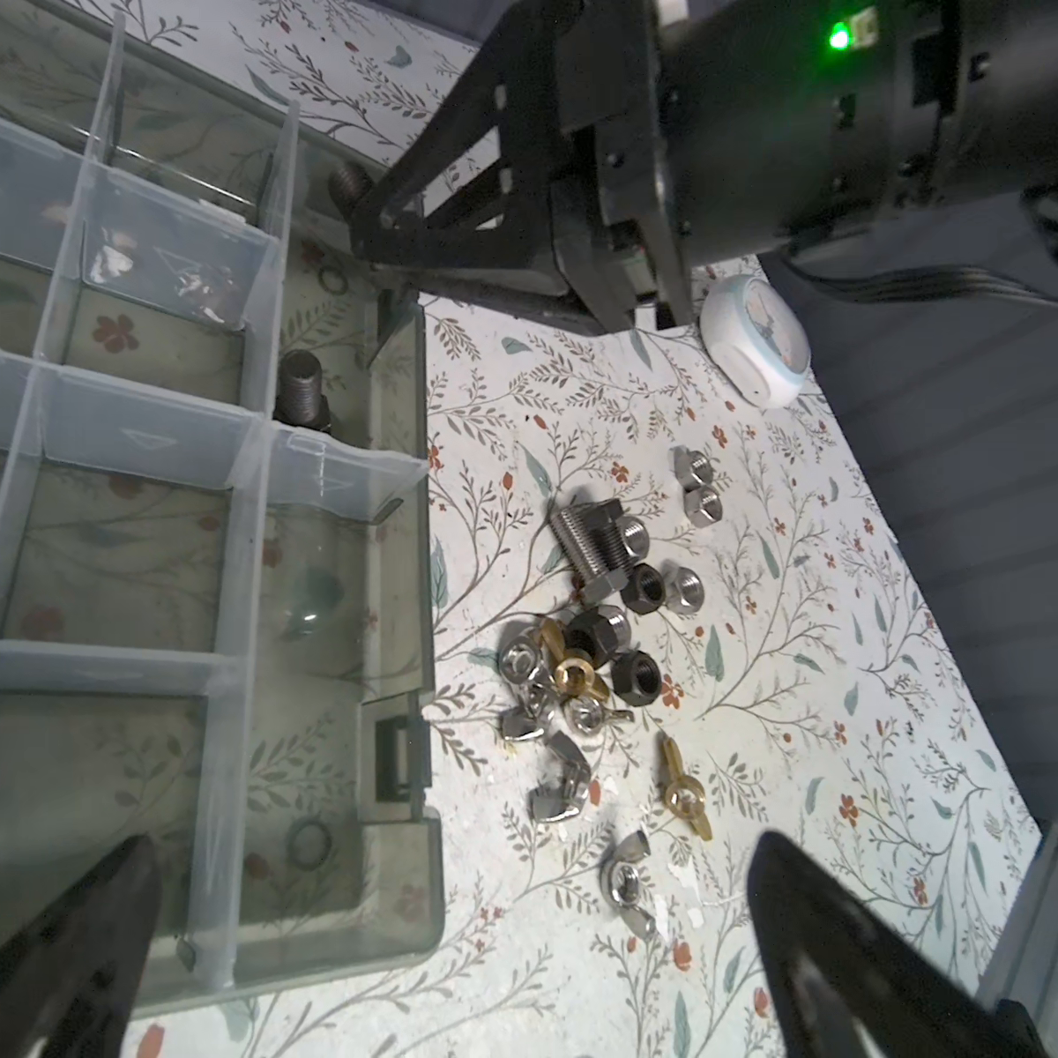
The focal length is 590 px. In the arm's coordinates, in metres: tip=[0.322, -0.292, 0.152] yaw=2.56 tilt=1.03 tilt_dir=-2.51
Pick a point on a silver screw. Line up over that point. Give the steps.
Silver screw: at (590, 549)
Where the gripper would land: (241, 862)
Offset right in the picture ≈ 0.158 m
Offset up in the picture ≈ 0.136 m
Picture right, in the arm's axes = (cos(yaw), sin(yaw)) = (cos(2.56), sin(2.56)) = (-0.836, 0.549)
Picture up, in the arm's axes = (-sin(yaw), cos(yaw)) = (-0.549, -0.836)
Move = offset right · picture right + offset up · picture up = 0.158 · (-0.836, 0.549) + 0.136 · (-0.549, -0.836) = (-0.207, -0.027) m
Target = tip + move = (0.322, -0.292) + (-0.207, -0.027) = (0.115, -0.319) m
Length of the move = √((-0.207)² + (-0.027)²) = 0.209 m
Lined up before moving (within 0.02 m)? 0.209 ≥ 0.02, so no
